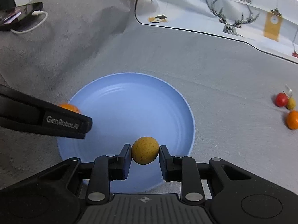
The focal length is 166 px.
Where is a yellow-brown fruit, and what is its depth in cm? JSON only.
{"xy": [145, 150], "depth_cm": 13.4}
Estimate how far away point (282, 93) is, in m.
0.264
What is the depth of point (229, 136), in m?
0.240
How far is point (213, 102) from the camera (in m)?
0.280
